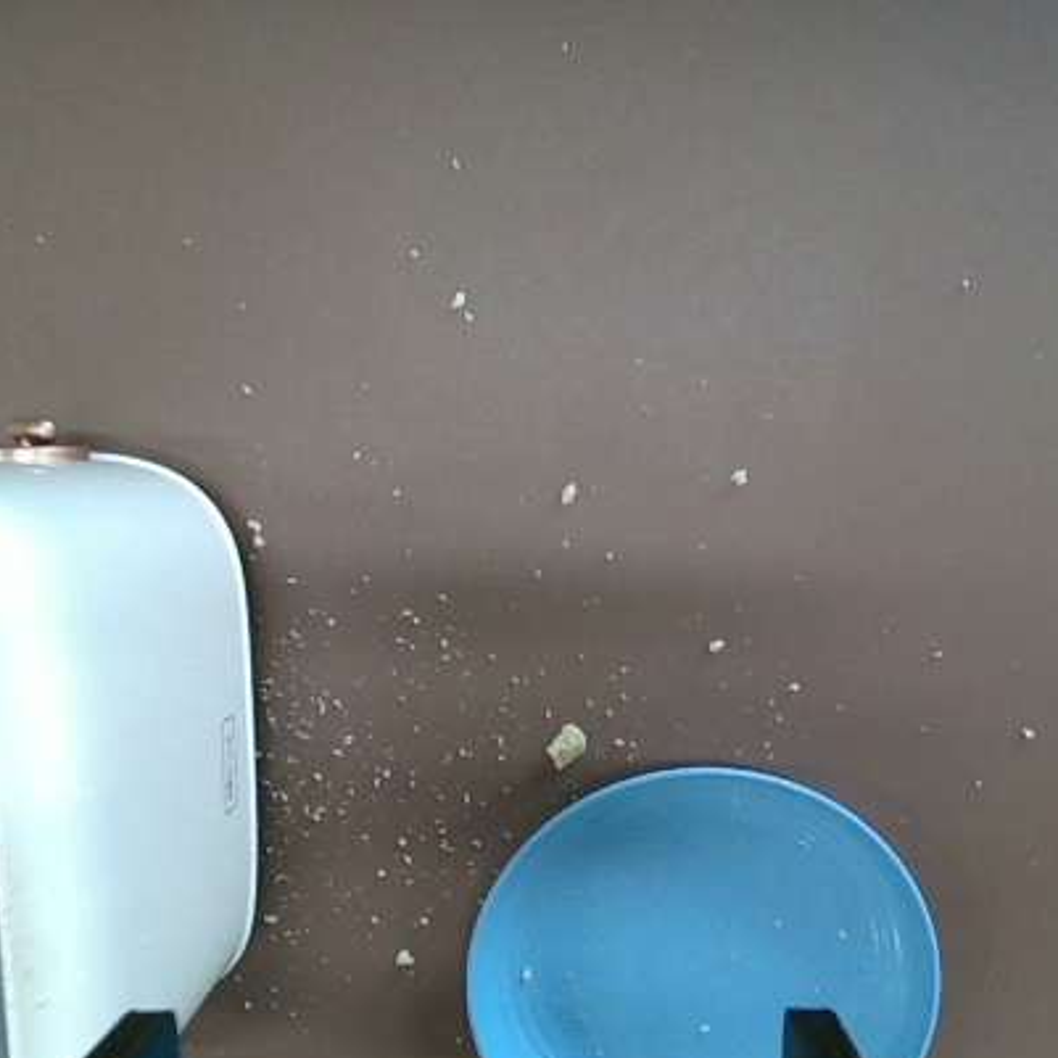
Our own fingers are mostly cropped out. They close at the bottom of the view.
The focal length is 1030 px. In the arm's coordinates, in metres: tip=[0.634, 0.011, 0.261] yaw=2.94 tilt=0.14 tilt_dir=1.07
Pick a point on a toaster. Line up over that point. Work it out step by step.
Toaster: pixel (96, 684)
Going straight down, the gripper lands at: (550, 655)
Error right in the image ~ -0.124 m
Error up in the image ~ 0.025 m (as if seen from straight overhead; perspective puts the point's pixel below the landing spot)
Image right, in the arm's axes = (cos(yaw), sin(yaw)) = (cos(2.94), sin(2.94)) = (-0.980, 0.200)
Image up, in the arm's axes = (-sin(yaw), cos(yaw)) = (-0.200, -0.980)
Move = error right * image right + error up * image up = -0.124 * (-0.980, 0.200) + 0.025 * (-0.200, -0.980) = (0.117, -0.049) m
Goal = tip + move = (0.634, 0.011) + (0.117, -0.049) = (0.751, -0.038) m
Length of the move = sqrt(0.117**2 + (-0.049)**2) = 0.127 m
Already lined up (within 0.02 m)? 0.127 >= 0.02, so no
